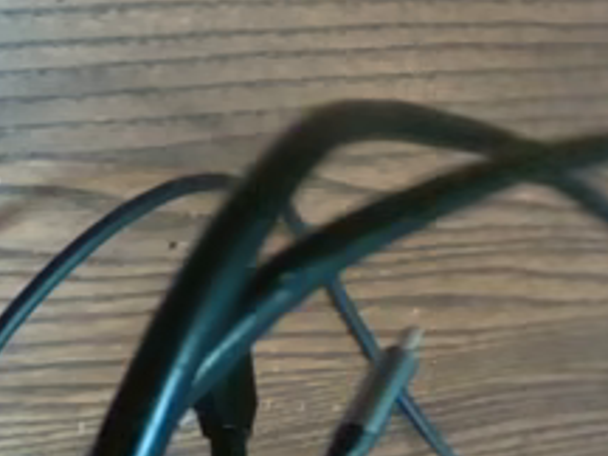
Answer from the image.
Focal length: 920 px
What distance is the surface at (575, 105) from the camera at? 328 millimeters
What distance is the surface at (584, 15) from the camera at? 322 millimeters
What distance is the surface at (361, 364) from the camera at? 278 millimeters
What distance is the surface at (387, 409) from the camera at? 290 millimeters
What distance is the surface at (474, 288) from the camera at? 308 millimeters
What distance is the surface at (4, 139) from the camera at? 188 millimeters
